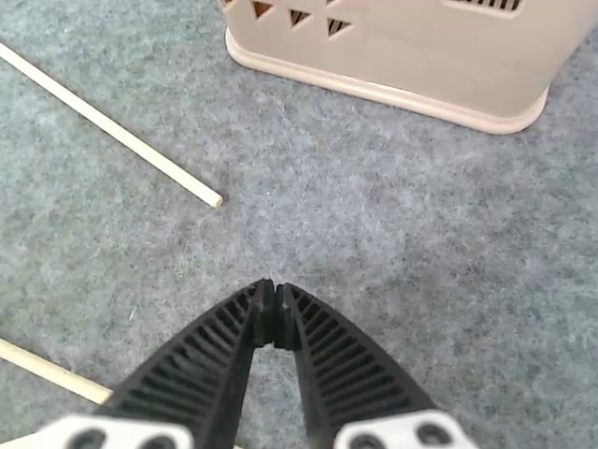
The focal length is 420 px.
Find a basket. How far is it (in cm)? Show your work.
Pixel: (392, 51)
Opposite edges: (249, 67), (560, 67)
Size in the image = 560 - 249 = 311 px
True size ~ 12.7 cm
Depth = focal length * true size / size in the image = 420 * 12.7 / 311 = 17.2 cm
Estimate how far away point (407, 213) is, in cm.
16.8
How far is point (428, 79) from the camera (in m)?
0.167
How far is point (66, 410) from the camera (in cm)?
15.5
